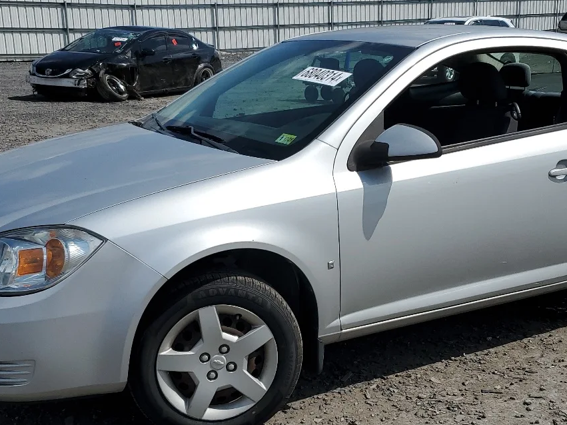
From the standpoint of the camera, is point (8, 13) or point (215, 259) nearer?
point (215, 259)

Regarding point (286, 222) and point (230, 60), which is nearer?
point (286, 222)

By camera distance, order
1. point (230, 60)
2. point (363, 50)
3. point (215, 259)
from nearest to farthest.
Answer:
point (215, 259) → point (363, 50) → point (230, 60)

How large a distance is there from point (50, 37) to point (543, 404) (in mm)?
29745

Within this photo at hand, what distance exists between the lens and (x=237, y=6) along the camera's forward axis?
34374mm

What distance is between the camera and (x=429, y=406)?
3.92m

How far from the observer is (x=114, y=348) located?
3.34m

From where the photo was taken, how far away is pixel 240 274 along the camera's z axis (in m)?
3.53

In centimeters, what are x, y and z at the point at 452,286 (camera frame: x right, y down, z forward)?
(81, 35, 409)

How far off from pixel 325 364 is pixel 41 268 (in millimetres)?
1695

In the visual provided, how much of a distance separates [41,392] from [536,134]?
2660 millimetres

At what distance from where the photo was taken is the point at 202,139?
13.6 feet

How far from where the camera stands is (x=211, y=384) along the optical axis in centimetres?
351

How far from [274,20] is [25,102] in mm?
20134

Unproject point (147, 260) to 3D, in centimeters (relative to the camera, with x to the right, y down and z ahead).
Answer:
(-52, 18, 331)

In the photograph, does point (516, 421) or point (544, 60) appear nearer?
point (516, 421)

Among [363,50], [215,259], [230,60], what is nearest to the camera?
[215,259]

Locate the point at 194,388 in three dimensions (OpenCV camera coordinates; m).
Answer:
(-0.36, 0.72, 3.53)

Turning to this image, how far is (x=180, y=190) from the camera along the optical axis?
3.48 metres

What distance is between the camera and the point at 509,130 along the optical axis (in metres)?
4.48

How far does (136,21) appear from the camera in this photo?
108 ft

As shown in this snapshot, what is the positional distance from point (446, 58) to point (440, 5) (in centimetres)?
3692

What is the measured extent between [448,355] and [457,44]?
161 cm
